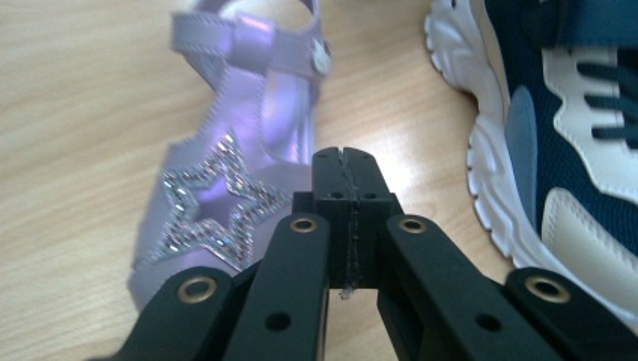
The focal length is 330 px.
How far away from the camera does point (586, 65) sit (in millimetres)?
133

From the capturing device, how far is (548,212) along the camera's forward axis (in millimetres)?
140

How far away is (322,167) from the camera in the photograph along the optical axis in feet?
0.331

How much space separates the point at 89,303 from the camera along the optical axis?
0.136m

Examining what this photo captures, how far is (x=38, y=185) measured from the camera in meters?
0.157

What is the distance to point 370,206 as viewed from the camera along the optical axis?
0.272 feet

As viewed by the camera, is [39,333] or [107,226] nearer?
[39,333]

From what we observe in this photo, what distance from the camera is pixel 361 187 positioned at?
90 mm

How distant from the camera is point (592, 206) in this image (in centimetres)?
13.1

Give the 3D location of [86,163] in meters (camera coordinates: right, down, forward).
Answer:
(-0.118, -0.008, 0.165)

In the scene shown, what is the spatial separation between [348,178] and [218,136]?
54 mm

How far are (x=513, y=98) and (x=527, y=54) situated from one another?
20 millimetres

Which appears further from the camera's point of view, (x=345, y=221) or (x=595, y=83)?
(x=595, y=83)

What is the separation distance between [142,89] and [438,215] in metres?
0.183

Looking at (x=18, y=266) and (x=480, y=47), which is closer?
(x=18, y=266)

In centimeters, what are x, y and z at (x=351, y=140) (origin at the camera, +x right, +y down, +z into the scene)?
(2.0, -2.3, 18.8)

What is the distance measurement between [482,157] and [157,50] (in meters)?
0.205

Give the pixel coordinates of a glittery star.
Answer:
(214, 203)
